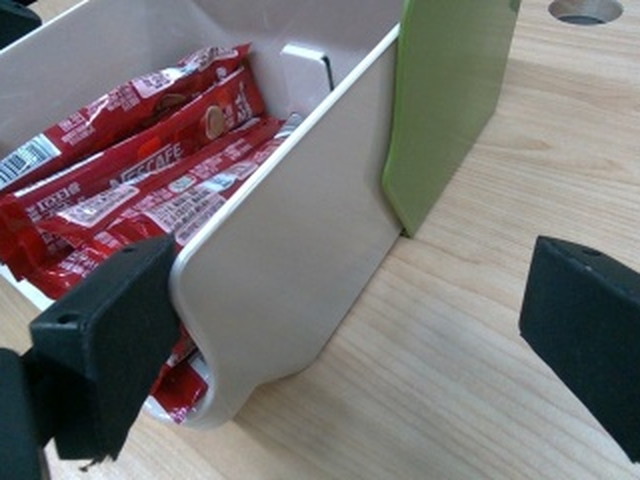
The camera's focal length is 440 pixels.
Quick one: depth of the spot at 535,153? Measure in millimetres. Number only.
251
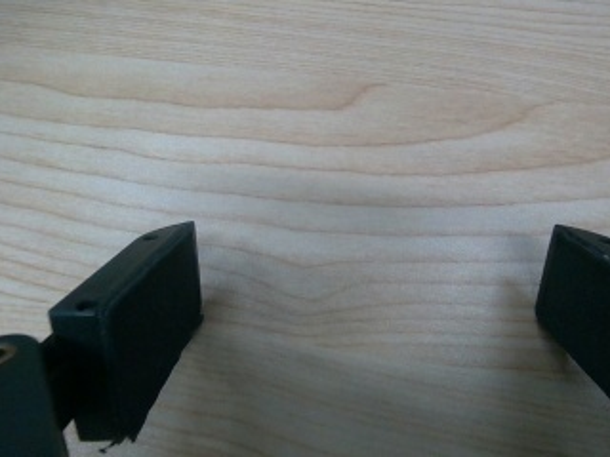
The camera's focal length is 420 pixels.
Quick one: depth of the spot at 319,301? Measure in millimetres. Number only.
102
